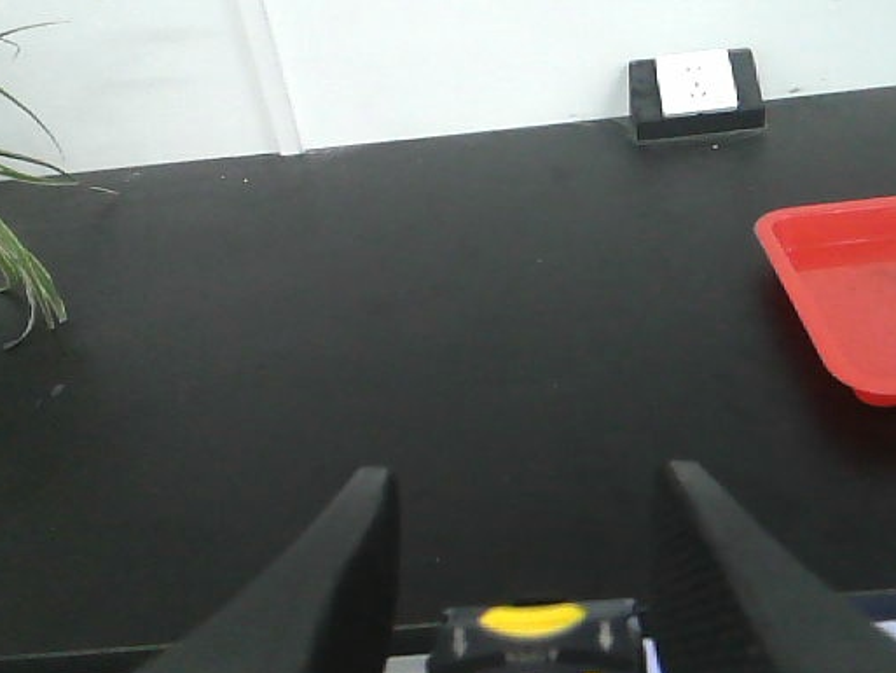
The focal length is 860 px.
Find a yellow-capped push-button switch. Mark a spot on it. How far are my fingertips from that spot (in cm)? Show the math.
Where the fingertips would meet: at (532, 524), depth ≈ 12.0 cm
Yellow-capped push-button switch: at (516, 621), depth ≈ 11.8 cm
Ahead = object depth − fingertip depth = 11.8 − 12.0 = -0.2 cm
Right of the fingertips ≈ -0.2 cm
Down from the fingertips ≈ 1.2 cm
Total distance = √(ahead² + right² + down²) = √((-0.2)² + (-0.2)² + 1.2²) = 1.2 cm
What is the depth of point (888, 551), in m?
0.468
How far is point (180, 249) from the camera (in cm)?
88.8
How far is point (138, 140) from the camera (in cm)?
109.1
